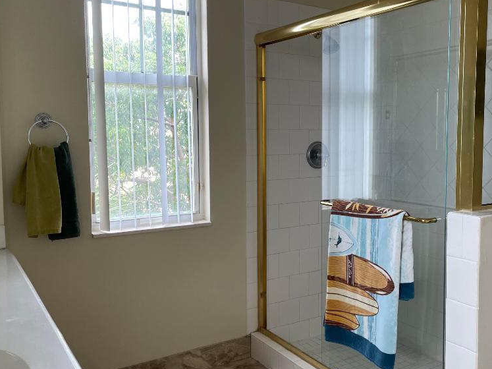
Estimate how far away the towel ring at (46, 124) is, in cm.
234.2
